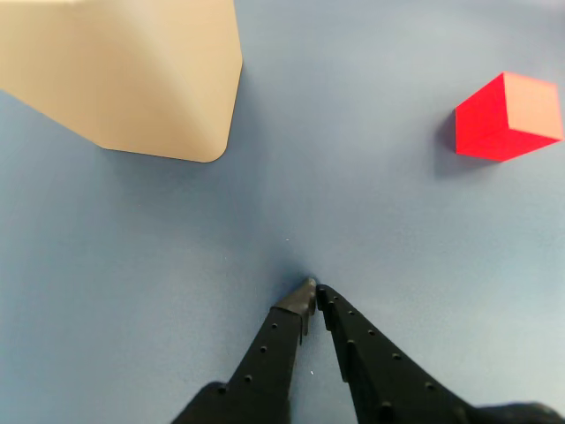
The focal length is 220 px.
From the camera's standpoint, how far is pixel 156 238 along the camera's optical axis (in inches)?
5.37

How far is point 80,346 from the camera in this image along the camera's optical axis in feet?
0.410

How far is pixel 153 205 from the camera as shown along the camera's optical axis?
0.140 metres

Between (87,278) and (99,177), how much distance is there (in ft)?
0.211

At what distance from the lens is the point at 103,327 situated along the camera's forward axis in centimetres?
12.7

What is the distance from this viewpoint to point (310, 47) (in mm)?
161

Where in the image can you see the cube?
(505, 117)

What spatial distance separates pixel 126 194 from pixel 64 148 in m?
0.058

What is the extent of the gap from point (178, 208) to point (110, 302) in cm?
6.7

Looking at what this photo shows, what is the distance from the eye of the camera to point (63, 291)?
0.428ft

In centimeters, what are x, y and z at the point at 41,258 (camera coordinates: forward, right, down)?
(13.4, -14.7, 2.9)

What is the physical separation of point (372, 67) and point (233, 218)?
0.485 ft

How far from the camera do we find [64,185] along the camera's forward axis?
0.143 meters

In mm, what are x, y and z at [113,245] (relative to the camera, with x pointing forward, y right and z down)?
(135, -101, 21)

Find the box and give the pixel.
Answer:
[133, 71]

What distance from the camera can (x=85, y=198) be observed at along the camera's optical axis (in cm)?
14.1
